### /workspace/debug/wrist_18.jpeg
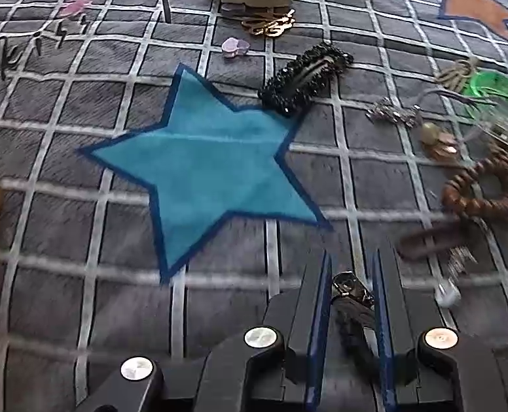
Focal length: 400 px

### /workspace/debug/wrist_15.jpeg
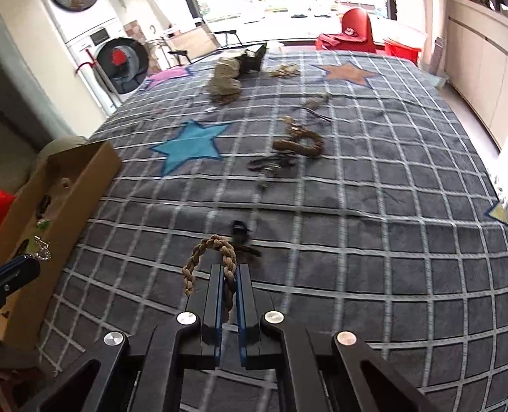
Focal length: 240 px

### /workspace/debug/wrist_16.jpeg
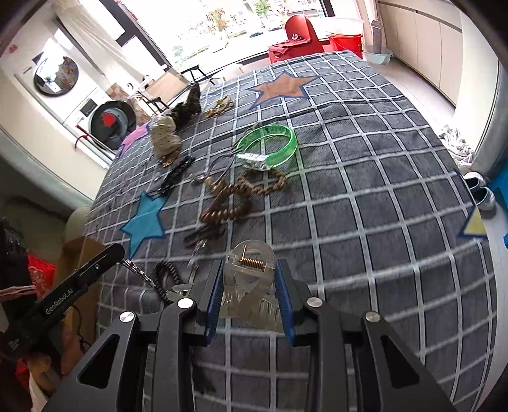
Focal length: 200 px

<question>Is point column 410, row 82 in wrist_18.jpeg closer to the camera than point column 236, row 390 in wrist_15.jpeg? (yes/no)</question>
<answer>no</answer>
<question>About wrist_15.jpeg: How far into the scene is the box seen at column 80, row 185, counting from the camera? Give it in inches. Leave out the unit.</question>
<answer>9.9</answer>
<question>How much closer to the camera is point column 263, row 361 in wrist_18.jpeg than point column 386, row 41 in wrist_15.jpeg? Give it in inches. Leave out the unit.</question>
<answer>46.0</answer>
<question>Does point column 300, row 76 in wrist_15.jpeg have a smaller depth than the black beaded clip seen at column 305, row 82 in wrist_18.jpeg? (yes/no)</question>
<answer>no</answer>
